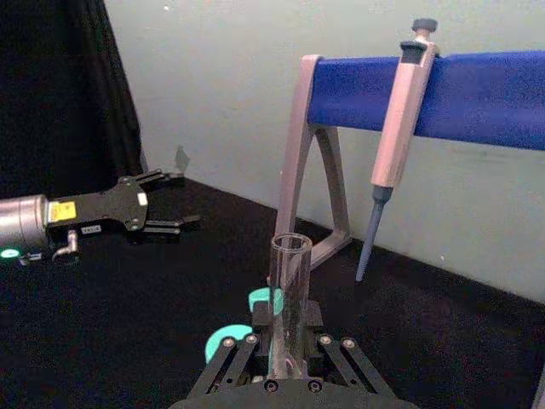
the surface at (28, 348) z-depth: 35.8 centimeters
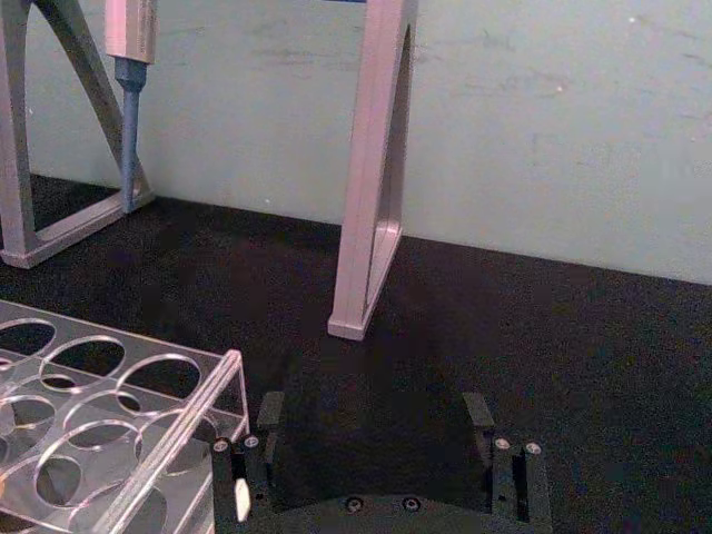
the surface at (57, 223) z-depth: 40.1 centimeters
